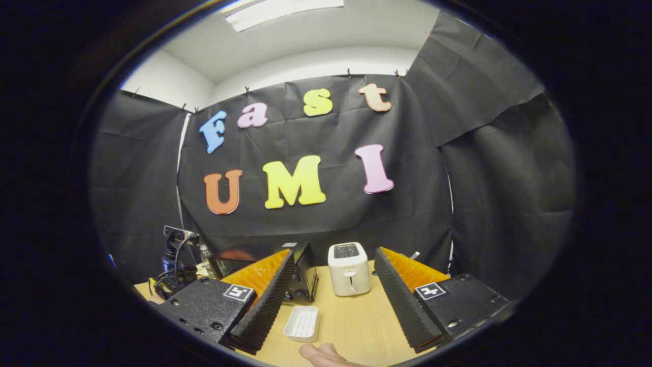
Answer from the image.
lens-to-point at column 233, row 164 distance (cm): 93.4
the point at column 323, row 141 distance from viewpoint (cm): 94.7
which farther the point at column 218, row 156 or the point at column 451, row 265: point at column 218, row 156
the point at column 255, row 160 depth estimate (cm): 94.3
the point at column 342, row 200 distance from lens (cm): 88.3
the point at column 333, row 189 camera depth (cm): 89.7
